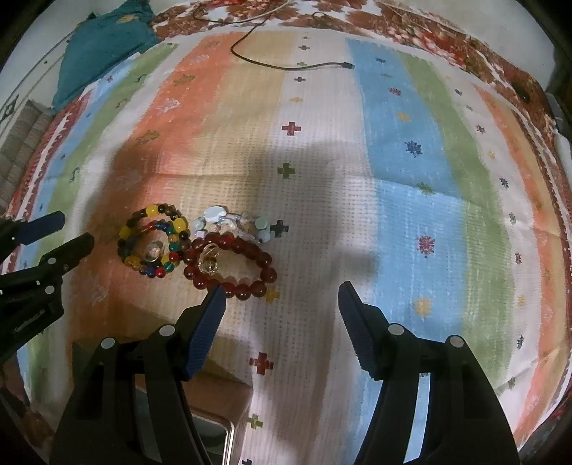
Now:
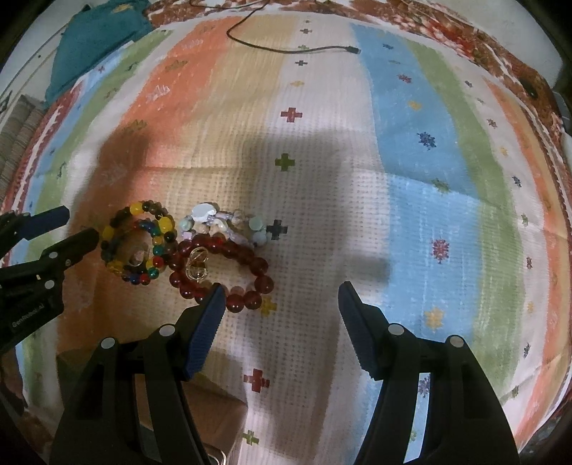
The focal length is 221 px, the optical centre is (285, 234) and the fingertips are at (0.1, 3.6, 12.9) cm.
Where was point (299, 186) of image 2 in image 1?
[299, 191]
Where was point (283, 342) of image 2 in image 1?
[286, 327]
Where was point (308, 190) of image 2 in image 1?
[306, 194]
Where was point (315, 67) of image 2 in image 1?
[313, 83]
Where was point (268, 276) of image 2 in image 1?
[272, 268]
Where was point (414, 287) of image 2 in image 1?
[402, 278]
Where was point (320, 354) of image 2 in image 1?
[319, 336]
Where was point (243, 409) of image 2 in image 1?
[249, 392]
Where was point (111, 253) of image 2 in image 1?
[128, 250]
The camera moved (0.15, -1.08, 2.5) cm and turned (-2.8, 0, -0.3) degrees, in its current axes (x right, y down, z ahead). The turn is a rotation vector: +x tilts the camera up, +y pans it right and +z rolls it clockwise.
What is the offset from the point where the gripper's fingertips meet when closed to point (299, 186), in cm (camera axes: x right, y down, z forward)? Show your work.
In image 1: (299, 191)
Lens distortion: small
Without the rotation = (299, 191) rotated by (2.8, 0, 0.3) degrees = (299, 180)
Disparity in y = 180 - 186 = -6 px, too small to triangulate
Depth ≈ 16.7 cm
Right of the camera = (x - centre x) * depth / focal length = (299 - 285) * 16.7 / 221 = 1.1 cm
Down from the camera = (y - centre y) * depth / focal length = (186 - 234) * 16.7 / 221 = -3.6 cm
Offset = (right, down, depth) - fingertips = (1.1, -3.6, 16.7) - (0.1, 3.6, 12.9) = (1.0, -7.2, 3.8) cm
Between the fingers? no
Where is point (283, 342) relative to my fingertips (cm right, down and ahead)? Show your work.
In image 1: (286, 327)
Lens distortion: too large to triangulate
Depth ≈ 13.8 cm
Right of the camera ≈ -0.1 cm
Down from the camera ≈ 7.4 cm
Offset = (right, down, depth) - fingertips = (-0.1, 7.4, 13.8) - (0.1, 3.6, 12.9) = (-0.2, 3.8, 0.9) cm
Between the fingers? no
